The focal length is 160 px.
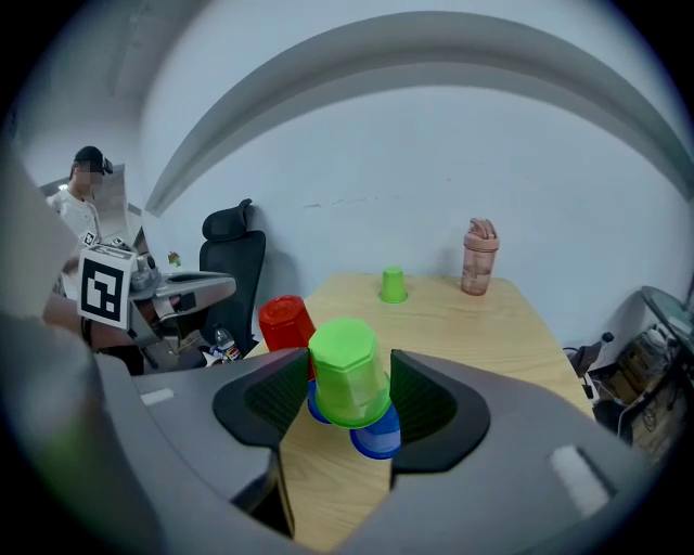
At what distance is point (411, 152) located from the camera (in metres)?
0.39

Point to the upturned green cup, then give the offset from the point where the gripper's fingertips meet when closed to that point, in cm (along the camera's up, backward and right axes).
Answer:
(345,357), offset (0.9, 2.8, 0.6)

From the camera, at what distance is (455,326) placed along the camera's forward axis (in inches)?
11.01

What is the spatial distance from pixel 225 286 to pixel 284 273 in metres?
0.59

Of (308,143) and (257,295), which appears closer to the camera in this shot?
(308,143)

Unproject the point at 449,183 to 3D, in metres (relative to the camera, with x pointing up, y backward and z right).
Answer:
(0.253, -0.390, 0.294)

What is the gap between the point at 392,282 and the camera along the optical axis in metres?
0.37

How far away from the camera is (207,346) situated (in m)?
0.62

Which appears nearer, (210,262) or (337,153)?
(337,153)

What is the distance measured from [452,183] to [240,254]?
78.6 centimetres

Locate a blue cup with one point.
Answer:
(378, 434)

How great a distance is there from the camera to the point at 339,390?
8.7 cm

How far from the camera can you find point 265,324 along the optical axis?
14.2cm

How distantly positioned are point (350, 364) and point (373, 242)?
1.630ft

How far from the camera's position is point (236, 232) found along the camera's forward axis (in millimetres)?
595

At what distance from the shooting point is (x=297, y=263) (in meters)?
0.70

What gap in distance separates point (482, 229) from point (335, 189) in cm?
44.4

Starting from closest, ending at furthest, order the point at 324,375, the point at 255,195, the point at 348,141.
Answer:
the point at 324,375, the point at 348,141, the point at 255,195

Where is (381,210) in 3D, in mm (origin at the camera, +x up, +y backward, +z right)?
(194, -494, 109)
